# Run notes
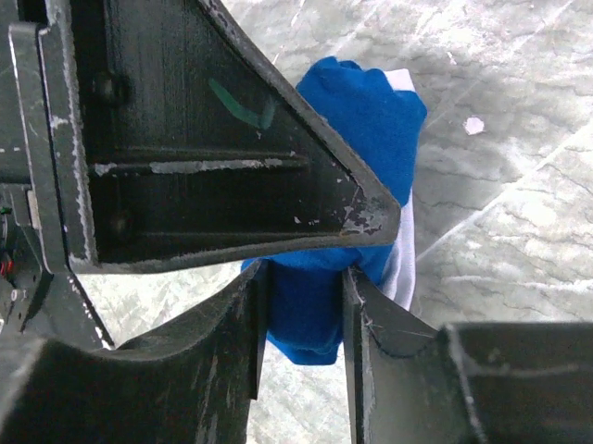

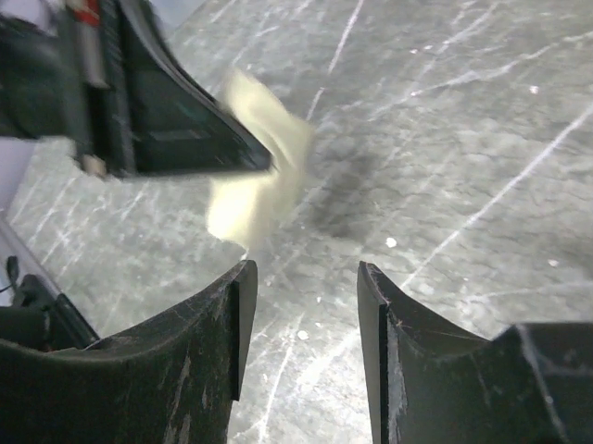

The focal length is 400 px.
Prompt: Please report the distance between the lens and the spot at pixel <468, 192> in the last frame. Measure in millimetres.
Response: 249 mm

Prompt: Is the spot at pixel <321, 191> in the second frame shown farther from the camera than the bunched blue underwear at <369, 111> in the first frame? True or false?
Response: true

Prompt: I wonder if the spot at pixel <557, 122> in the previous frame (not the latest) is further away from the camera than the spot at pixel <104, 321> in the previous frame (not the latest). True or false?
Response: false

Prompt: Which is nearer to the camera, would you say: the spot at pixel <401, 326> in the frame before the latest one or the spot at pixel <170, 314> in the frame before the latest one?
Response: the spot at pixel <401, 326> in the frame before the latest one

